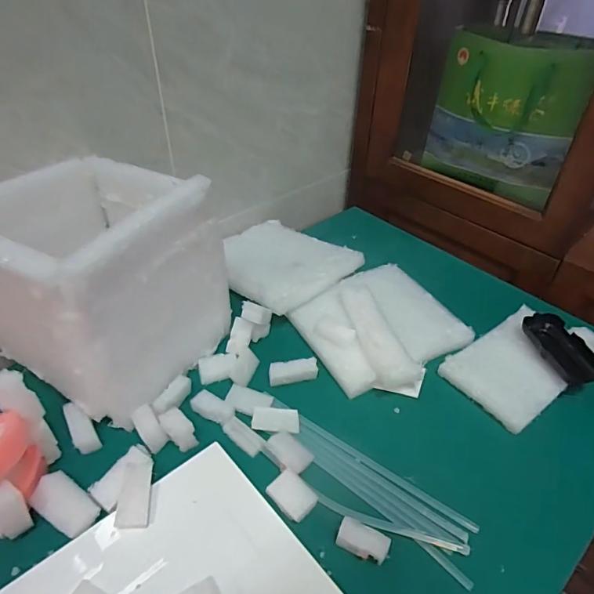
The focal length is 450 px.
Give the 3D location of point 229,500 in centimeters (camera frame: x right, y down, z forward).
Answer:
(-6.7, 20.2, 44.4)

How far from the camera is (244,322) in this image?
60.5cm

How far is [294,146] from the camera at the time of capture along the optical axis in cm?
81.5

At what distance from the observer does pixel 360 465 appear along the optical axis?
48.3 centimetres

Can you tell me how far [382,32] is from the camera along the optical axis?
0.762 meters

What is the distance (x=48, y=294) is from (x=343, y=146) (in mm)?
680

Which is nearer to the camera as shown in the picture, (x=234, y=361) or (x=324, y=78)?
(x=234, y=361)

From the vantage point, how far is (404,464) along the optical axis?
491 mm

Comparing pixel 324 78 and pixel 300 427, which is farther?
pixel 324 78

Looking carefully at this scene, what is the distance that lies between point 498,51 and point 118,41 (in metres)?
0.578

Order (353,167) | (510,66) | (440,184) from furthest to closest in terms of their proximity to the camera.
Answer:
(353,167), (440,184), (510,66)

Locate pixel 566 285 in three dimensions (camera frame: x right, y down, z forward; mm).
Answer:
(442, -19, 731)

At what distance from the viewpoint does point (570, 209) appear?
67.5 cm

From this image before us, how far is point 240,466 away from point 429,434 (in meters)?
0.220

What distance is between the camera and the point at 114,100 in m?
0.566

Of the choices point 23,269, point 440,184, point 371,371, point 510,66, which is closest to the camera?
point 23,269

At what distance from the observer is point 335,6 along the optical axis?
2.360ft

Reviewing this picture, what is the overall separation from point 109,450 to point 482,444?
1.381 ft

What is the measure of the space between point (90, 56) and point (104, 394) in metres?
0.390

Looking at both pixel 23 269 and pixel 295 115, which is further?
pixel 295 115

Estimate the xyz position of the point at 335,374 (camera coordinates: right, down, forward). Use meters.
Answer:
(0.049, 0.100, 0.570)

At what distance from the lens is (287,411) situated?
520mm

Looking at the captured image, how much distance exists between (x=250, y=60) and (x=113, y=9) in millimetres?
209
